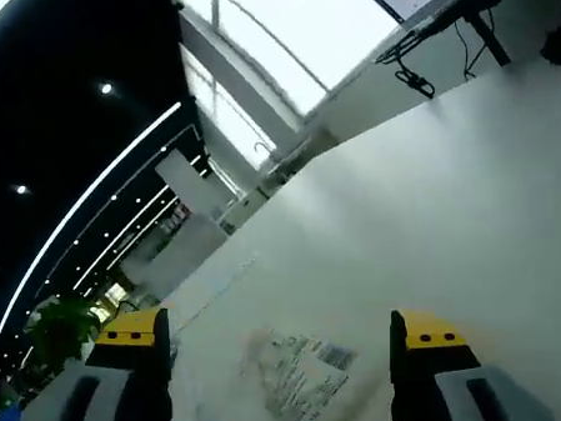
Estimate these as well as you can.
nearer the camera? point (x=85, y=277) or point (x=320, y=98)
Point (x=320, y=98).
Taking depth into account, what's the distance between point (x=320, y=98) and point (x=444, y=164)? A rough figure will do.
66 in.
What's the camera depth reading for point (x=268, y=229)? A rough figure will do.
24 in.
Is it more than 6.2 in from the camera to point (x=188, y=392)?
Yes.
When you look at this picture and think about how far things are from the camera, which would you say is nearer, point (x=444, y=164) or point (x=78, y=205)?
Point (x=444, y=164).
